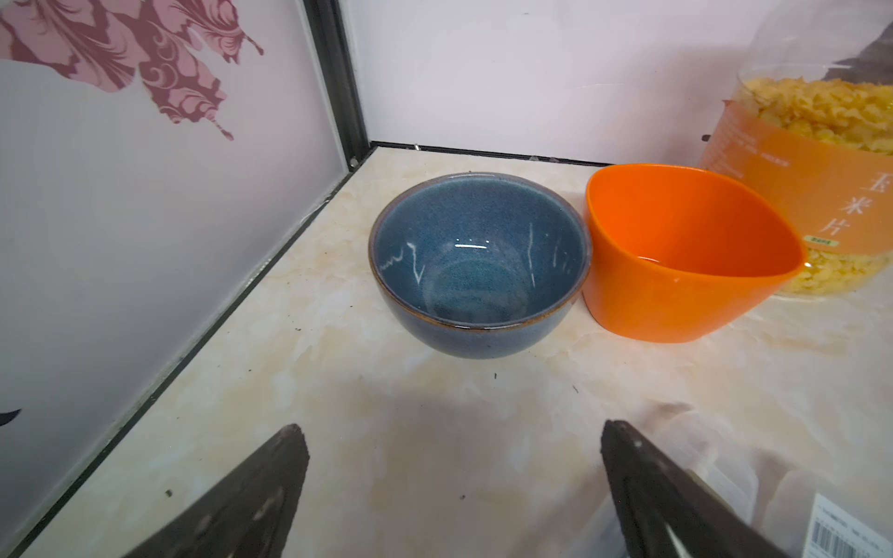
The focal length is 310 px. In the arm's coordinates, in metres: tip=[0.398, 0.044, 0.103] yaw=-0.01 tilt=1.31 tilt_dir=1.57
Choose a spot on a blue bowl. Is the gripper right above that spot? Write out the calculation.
Blue bowl: pixel (478, 270)
Spot straight below the gripper: (454, 519)
Offset right in the image ≈ 0.021 m
Offset up in the image ≈ 0.147 m
Image right, in the arm's axes = (cos(yaw), sin(yaw)) = (cos(-0.01), sin(-0.01)) = (1.000, -0.010)
Image up, in the arm's axes = (-sin(yaw), cos(yaw)) = (0.010, 1.000)
Move = offset right * image right + offset up * image up = 0.021 * (1.000, -0.010) + 0.147 * (0.010, 1.000) = (0.022, 0.147) m
Goal = tip + move = (0.398, 0.044) + (0.022, 0.147) = (0.420, 0.191) m
Distance to move = sqrt(0.022^2 + 0.147^2) = 0.149 m
Lined up (within 0.02 m)? 0.149 >= 0.02, so no
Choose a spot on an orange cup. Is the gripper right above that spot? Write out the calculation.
Orange cup: pixel (676, 255)
Spot straight below the gripper: (454, 519)
Offset right in the image ≈ 0.176 m
Offset up in the image ≈ 0.153 m
Image right, in the arm's axes = (cos(yaw), sin(yaw)) = (cos(-0.01), sin(-0.01)) = (1.000, -0.010)
Image up, in the arm's axes = (-sin(yaw), cos(yaw)) = (0.010, 1.000)
Move = offset right * image right + offset up * image up = 0.176 * (1.000, -0.010) + 0.153 * (0.010, 1.000) = (0.178, 0.151) m
Goal = tip + move = (0.398, 0.044) + (0.178, 0.151) = (0.576, 0.195) m
Distance to move = sqrt(0.178^2 + 0.151^2) = 0.233 m
Lined up (within 0.02 m)? 0.233 >= 0.02, so no
